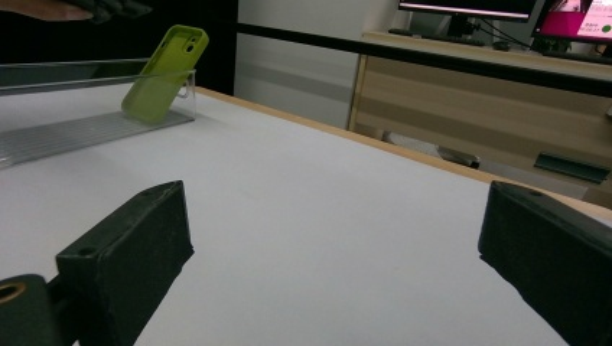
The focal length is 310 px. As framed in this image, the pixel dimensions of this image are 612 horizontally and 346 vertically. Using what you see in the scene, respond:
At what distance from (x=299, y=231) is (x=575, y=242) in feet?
0.68

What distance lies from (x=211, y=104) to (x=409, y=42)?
105.8 cm

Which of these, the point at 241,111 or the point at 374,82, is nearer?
the point at 241,111

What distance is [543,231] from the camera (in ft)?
0.23

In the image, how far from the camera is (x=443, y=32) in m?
1.89

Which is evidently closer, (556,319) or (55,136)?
(556,319)

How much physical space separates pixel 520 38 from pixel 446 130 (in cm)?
83.7

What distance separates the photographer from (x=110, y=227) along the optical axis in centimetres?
6.7

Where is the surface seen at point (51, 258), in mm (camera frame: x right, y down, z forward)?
(-166, 56, 203)

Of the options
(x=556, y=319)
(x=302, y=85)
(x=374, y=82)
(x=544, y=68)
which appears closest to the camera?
(x=556, y=319)

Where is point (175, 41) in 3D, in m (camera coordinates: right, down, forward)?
(-0.194, -0.197, 0.465)

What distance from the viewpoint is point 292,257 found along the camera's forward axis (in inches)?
9.09

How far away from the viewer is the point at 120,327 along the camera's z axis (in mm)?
62

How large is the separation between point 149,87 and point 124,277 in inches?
15.06

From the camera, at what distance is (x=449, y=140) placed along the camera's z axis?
4.558ft

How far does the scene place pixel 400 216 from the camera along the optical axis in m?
0.30

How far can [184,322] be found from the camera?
17.4 cm
